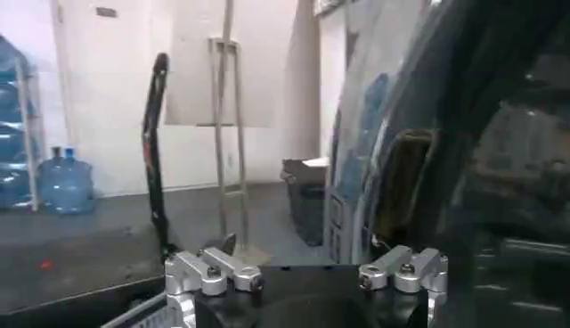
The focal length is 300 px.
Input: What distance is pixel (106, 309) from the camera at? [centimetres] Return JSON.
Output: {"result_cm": 80.2}
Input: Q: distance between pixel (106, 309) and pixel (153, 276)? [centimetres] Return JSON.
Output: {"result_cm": 13.9}
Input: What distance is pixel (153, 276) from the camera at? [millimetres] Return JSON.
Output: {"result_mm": 858}
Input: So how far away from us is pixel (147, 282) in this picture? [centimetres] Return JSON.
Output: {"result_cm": 84.4}
